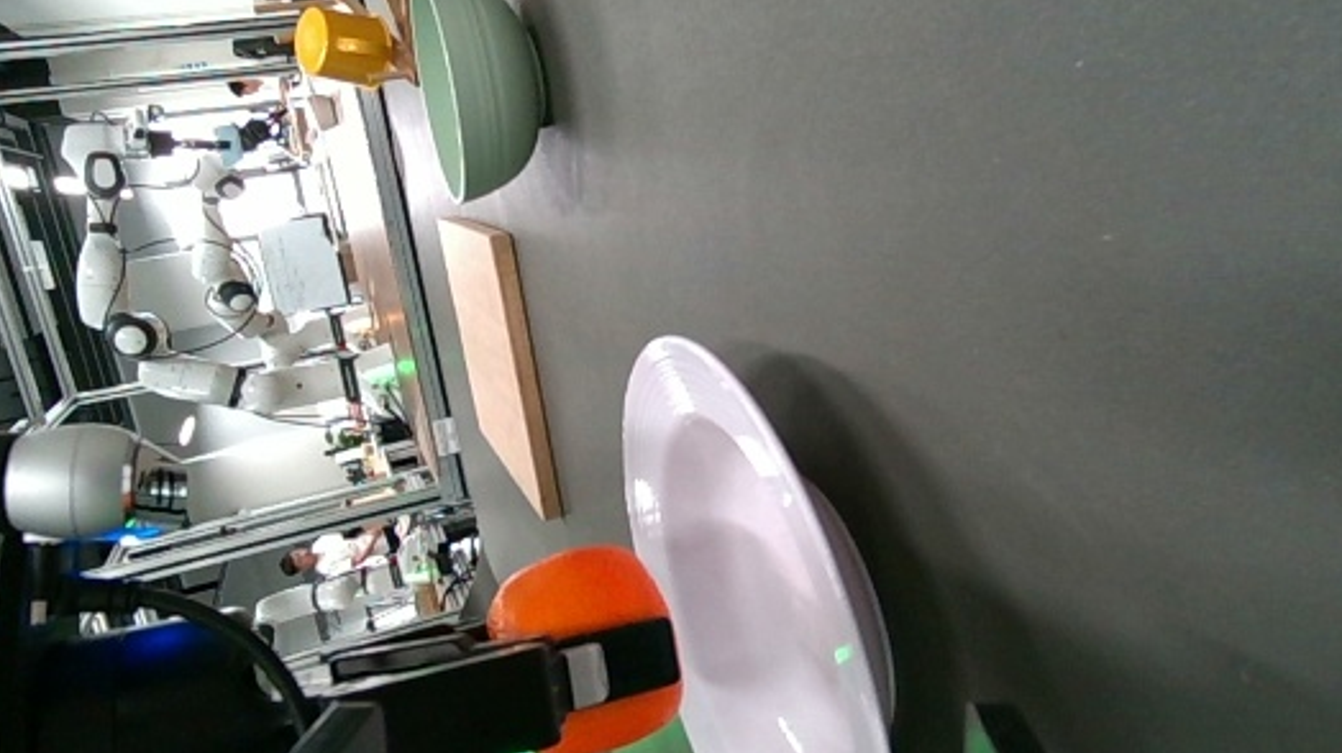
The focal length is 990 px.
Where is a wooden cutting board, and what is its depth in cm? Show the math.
Position in the image: (485, 280)
Endpoints: (473, 221), (523, 493)
Size in the image = sqrt((523 - 473)^2 + (493 - 221)^2) = 277 px
Physical size: about 24.6 cm
Depth = focal length * physical size / size in the image = 990 * 24.6 / 277 = 87.9 cm
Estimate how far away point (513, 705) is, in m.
0.315
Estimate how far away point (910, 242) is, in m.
0.256
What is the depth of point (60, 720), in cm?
29.5
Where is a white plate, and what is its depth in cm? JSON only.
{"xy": [779, 664], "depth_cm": 38.0}
